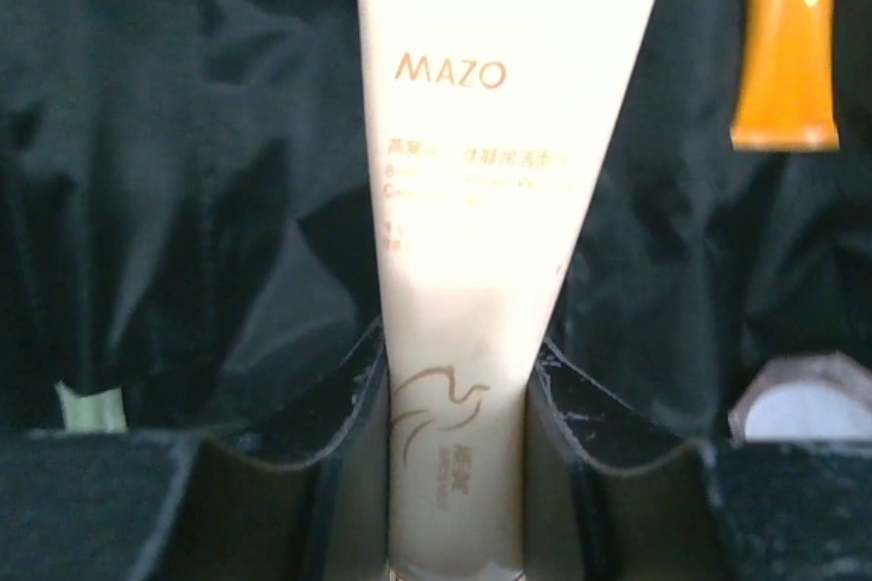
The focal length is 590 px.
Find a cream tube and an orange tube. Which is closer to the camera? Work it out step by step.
Cream tube: at (469, 257), depth ≈ 9.2 cm
Orange tube: at (787, 28), depth ≈ 26.1 cm
Compare the depths: 9.2 < 26.1
Closer to the camera: cream tube
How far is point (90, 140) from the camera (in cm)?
25.6
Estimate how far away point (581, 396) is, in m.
0.091
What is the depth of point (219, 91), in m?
0.302
